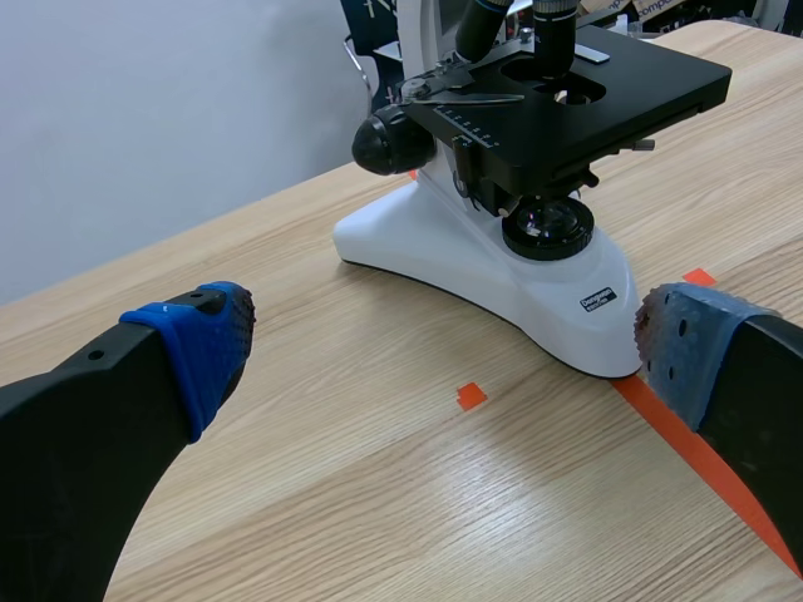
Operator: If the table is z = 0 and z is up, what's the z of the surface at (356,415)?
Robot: 0.0 cm
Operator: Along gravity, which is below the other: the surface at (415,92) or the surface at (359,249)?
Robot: the surface at (359,249)
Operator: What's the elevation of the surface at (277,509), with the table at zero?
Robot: 0.0 cm
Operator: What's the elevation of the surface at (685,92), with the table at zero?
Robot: 18.5 cm
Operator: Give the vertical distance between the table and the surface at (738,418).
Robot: 23.1 cm
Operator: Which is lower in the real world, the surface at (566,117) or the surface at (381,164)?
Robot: the surface at (381,164)
